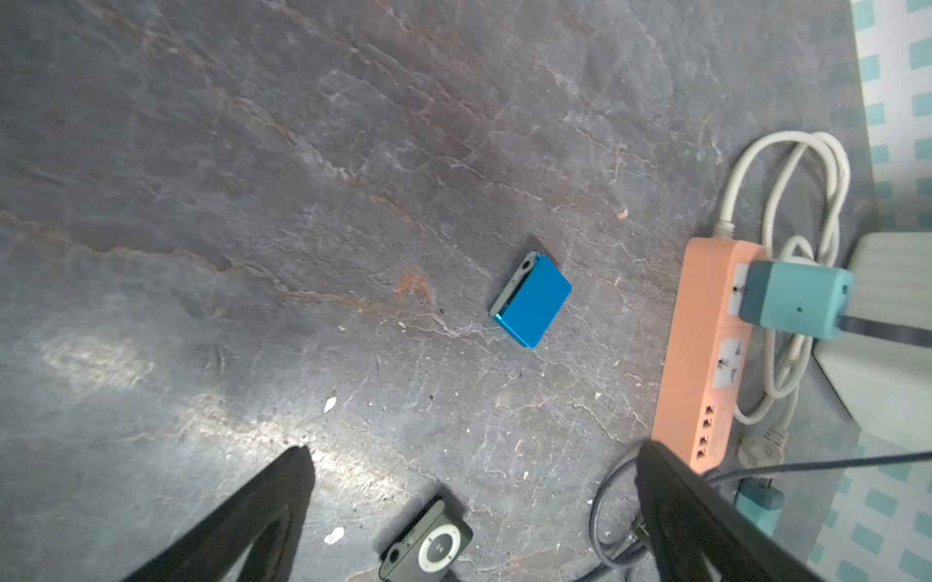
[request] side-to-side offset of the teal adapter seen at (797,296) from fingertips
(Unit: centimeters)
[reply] 20.3 centimeters right
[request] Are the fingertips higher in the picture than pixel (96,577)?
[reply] yes
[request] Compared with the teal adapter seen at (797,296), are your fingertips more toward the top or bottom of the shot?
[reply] bottom
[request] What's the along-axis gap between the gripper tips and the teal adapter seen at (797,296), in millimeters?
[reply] 113 millimeters
